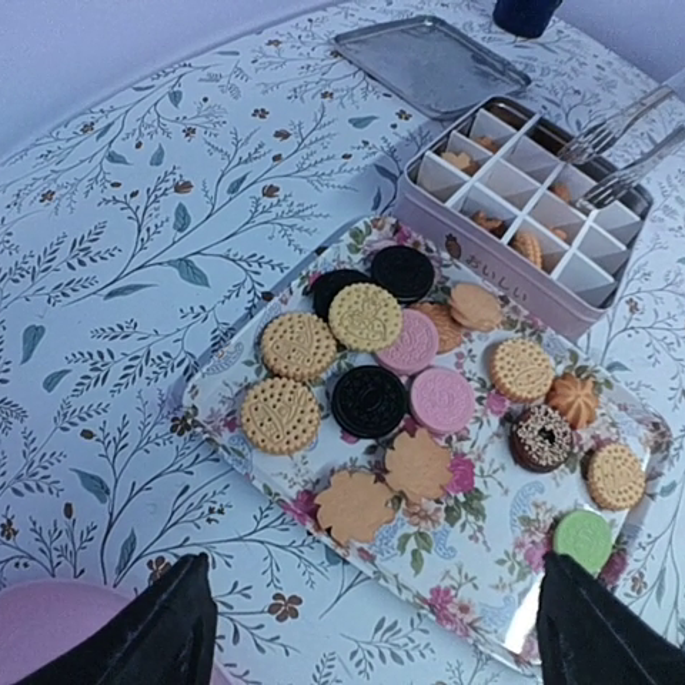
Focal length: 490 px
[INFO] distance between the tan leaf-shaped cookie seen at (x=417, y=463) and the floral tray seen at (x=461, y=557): 6.6 centimetres
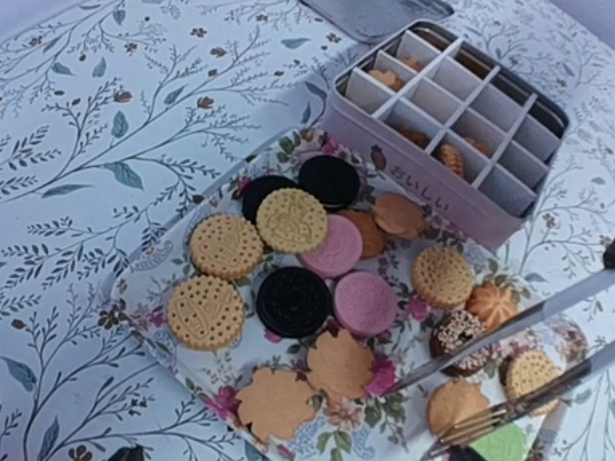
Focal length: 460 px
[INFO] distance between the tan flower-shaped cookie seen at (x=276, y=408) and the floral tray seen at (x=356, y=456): 5.9 centimetres
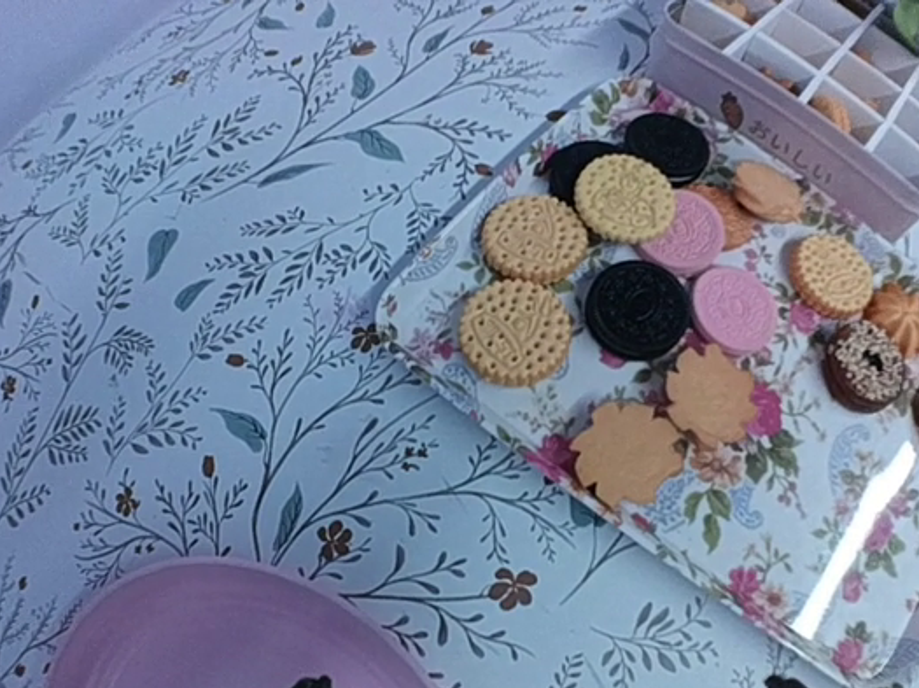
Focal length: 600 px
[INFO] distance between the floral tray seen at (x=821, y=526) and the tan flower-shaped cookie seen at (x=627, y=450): 10.0 centimetres
